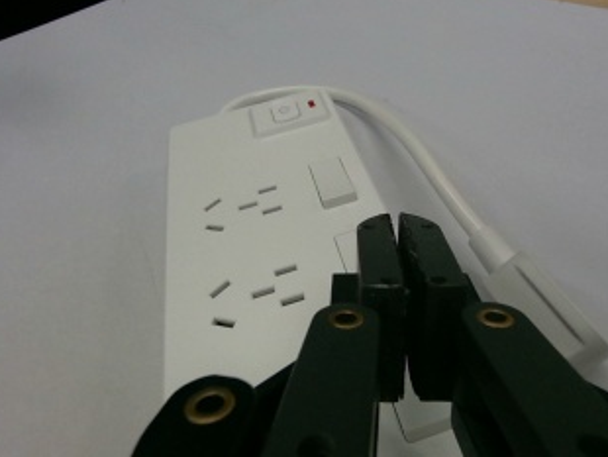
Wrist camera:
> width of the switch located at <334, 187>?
13 millimetres
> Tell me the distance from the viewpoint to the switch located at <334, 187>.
169 millimetres
